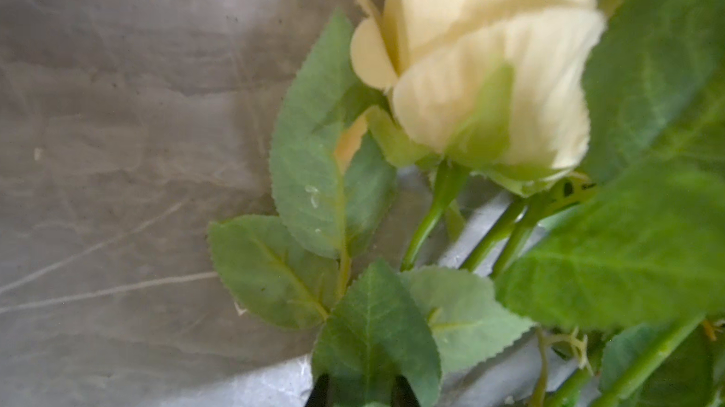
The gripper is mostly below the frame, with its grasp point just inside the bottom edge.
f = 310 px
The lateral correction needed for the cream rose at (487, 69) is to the right.
